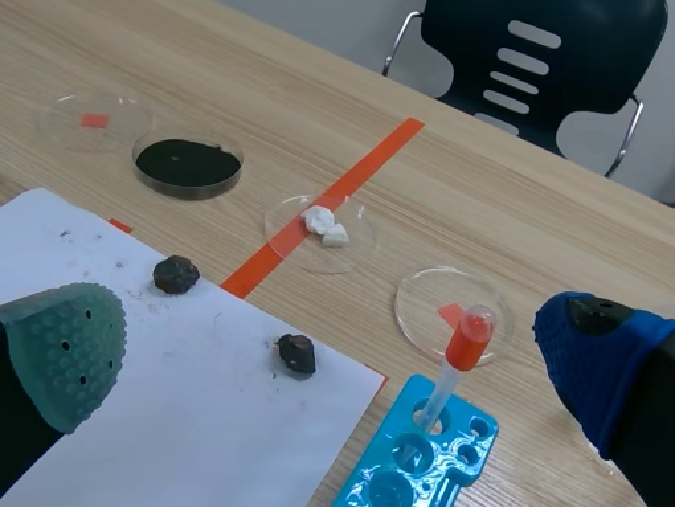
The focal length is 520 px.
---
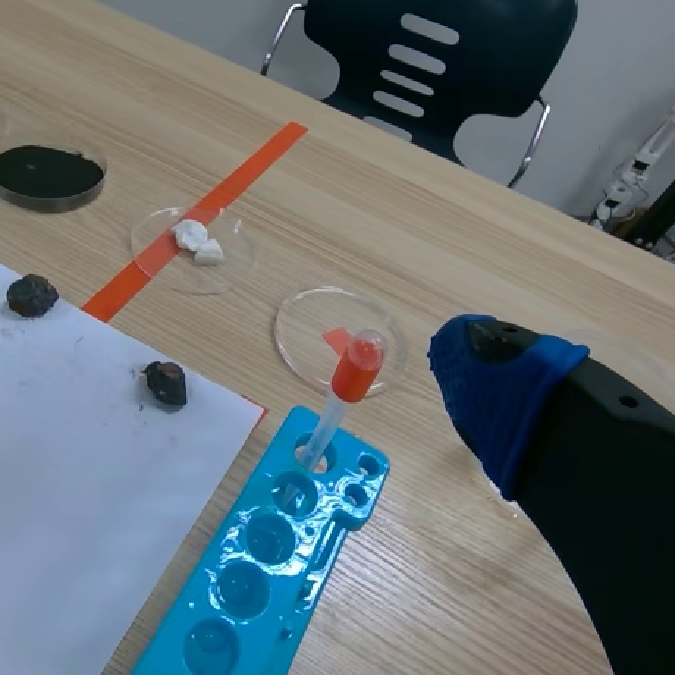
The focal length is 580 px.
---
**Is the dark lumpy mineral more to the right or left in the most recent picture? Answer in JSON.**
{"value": "left"}

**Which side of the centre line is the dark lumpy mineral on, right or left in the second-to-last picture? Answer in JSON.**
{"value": "left"}

